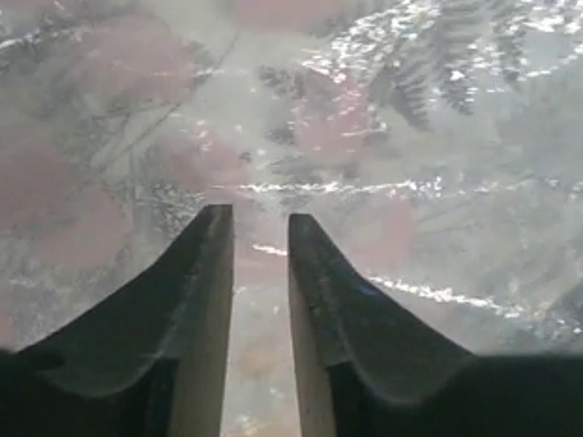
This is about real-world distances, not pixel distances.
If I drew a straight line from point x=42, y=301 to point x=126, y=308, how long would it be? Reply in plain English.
Measured in 3D, the distance from point x=42, y=301 to point x=126, y=308 is 122 mm.
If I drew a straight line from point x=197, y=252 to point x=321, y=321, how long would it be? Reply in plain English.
Measured in 3D, the distance from point x=197, y=252 to point x=321, y=321 is 32 mm.
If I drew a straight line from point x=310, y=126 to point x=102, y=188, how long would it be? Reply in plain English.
Measured in 3D, the distance from point x=310, y=126 to point x=102, y=188 is 58 mm.
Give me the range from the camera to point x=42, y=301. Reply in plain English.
Point x=42, y=301 has a depth from the camera of 204 mm.
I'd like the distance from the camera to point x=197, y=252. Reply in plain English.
The camera's distance to point x=197, y=252 comes out to 115 mm.
